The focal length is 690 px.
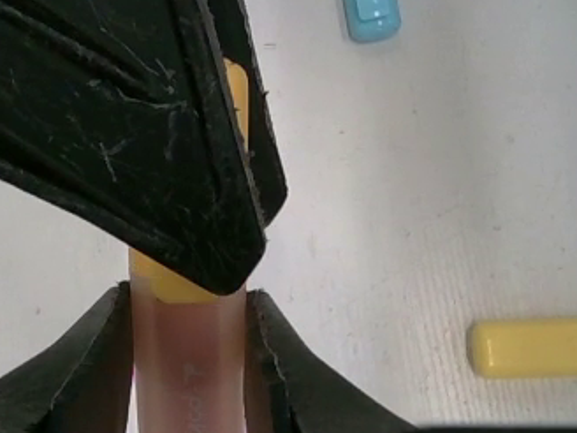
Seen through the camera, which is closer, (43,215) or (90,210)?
(90,210)

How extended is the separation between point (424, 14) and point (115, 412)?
0.275m

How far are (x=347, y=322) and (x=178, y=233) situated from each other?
0.213m

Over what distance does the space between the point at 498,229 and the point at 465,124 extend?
5.1cm

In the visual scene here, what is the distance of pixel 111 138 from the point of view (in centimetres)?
10.6

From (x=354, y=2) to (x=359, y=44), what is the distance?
2.0 cm

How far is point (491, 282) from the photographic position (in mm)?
310

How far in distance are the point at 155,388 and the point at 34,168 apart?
0.179 ft

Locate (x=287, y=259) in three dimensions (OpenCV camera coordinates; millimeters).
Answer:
(-1, 20, 323)

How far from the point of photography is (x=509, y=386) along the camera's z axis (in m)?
0.301

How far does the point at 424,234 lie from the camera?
31.7 cm

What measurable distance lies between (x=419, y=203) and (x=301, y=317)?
7.5 centimetres

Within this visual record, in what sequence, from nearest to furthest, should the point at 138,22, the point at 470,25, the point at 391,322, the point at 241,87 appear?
the point at 138,22 → the point at 241,87 → the point at 391,322 → the point at 470,25

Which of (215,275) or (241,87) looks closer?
(215,275)

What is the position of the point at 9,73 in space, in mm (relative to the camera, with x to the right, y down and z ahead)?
(-43, -22, 102)

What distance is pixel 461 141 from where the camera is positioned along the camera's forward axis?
32.3 centimetres

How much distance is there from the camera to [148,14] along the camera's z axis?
0.328 ft

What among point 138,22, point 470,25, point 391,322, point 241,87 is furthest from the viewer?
point 470,25

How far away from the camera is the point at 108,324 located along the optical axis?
0.117 meters

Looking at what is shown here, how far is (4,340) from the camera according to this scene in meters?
0.334

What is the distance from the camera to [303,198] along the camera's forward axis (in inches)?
12.91

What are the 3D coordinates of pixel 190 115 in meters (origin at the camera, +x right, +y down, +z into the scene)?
(-0.015, -0.015, 0.105)

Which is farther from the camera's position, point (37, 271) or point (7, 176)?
point (37, 271)
